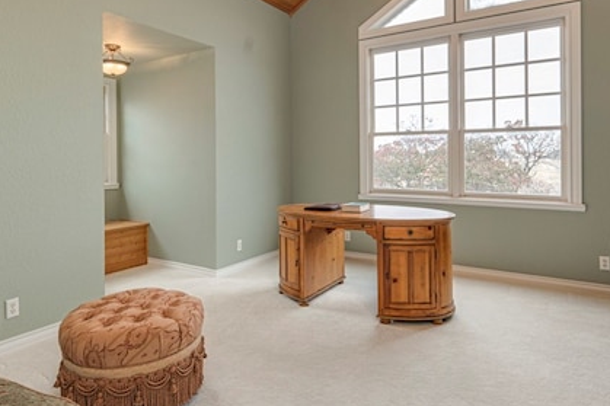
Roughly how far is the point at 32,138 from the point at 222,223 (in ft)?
6.83

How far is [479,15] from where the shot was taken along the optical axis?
165 inches

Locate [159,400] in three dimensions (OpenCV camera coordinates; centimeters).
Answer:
(-68, 92, 208)

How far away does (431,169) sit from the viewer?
4.72 meters

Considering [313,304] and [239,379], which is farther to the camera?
[313,304]

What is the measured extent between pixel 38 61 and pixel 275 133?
284cm

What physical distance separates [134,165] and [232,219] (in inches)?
56.7

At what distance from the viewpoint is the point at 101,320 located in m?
2.15

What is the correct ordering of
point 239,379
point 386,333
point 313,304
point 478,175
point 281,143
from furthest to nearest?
point 281,143 > point 478,175 > point 313,304 > point 386,333 > point 239,379

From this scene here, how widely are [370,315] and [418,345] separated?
0.59 metres

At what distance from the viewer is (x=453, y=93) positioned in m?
4.46

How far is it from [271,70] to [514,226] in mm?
3176

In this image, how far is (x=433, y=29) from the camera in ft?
14.6

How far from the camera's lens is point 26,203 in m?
2.90

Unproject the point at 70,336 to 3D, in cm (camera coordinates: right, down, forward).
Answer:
(-109, 62, 202)

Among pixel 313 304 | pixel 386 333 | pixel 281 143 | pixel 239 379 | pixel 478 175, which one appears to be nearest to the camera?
pixel 239 379

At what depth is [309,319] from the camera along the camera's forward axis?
11.2 ft

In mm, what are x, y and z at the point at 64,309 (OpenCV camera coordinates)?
(-1786, 778, 3208)

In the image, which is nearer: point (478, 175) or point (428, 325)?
point (428, 325)

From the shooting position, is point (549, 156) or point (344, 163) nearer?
point (549, 156)

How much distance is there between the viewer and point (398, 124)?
15.9 ft

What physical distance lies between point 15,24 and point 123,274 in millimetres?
2790

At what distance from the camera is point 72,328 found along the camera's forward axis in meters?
2.07
